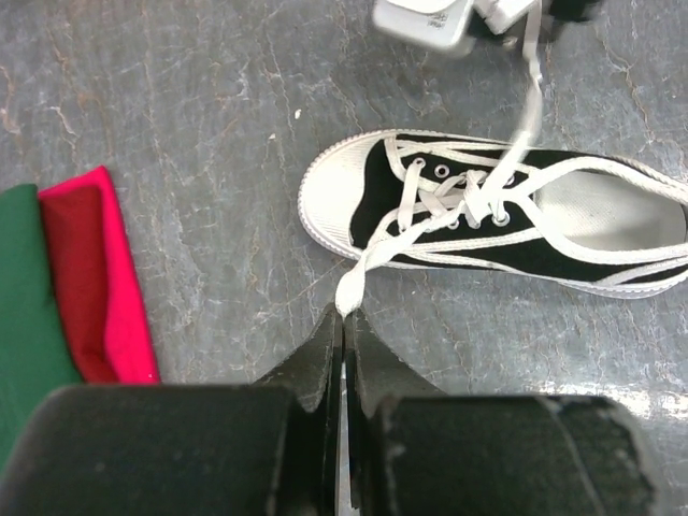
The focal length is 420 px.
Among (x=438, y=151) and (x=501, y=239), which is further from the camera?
(x=438, y=151)

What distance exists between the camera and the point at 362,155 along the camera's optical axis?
282 mm

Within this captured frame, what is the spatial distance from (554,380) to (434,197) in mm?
148

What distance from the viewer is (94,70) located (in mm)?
385

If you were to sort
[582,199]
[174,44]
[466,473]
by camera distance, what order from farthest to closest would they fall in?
[174,44]
[582,199]
[466,473]

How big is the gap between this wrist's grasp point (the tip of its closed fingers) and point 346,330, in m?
0.03

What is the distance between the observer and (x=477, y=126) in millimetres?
303

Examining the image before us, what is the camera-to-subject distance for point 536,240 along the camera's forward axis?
213 millimetres

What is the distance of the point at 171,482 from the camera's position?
29mm

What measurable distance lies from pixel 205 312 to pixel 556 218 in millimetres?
266

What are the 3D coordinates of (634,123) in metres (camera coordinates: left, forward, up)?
(-0.191, 0.280, 0.092)

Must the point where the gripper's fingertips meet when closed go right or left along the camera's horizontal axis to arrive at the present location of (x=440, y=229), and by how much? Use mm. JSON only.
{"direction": "right", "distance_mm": 54}

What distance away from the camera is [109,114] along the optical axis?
37.8cm

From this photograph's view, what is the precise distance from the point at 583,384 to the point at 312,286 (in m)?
0.20

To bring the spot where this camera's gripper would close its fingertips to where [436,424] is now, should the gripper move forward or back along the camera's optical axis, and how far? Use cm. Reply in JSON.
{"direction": "back", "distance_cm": 11.7}

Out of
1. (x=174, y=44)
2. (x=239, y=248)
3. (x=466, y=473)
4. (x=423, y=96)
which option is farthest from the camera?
(x=174, y=44)

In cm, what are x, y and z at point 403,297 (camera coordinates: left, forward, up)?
(-3.9, 30.6, -2.7)

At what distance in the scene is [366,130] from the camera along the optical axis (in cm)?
32.2

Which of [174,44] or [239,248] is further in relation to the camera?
[174,44]

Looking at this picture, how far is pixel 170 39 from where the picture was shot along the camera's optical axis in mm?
369

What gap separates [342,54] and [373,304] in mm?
198

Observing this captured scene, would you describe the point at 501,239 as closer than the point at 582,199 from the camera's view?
Yes

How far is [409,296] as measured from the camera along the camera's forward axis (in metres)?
0.31

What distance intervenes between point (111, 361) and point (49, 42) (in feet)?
1.02

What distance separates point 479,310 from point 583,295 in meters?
0.07

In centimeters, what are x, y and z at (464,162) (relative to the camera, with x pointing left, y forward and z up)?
(-6.9, 25.4, 5.8)

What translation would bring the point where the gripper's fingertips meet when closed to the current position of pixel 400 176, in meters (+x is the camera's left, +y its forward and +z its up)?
(-0.034, 0.120, 0.071)
